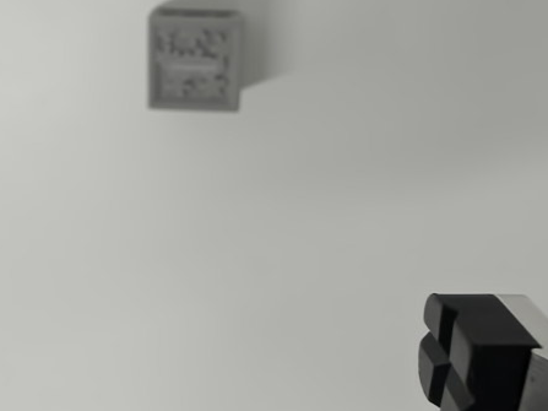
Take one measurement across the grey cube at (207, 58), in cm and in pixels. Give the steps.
Physical size ≈ 5.2 cm
Endpoints: (150, 57), (241, 60)
Size in the image = sqrt((241 - 150)^2 + (60 - 57)^2) = 91 px
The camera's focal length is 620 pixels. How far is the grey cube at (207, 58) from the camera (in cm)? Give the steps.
Distance from the camera = focal length * physical size / size in the image = 620 * 5.2 / 91 = 35.4 cm
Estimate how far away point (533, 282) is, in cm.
44.8
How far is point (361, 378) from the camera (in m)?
0.473
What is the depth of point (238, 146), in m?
0.422
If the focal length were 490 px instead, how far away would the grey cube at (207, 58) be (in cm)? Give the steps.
Distance from the camera = focal length * physical size / size in the image = 490 * 5.2 / 91 = 28.0 cm
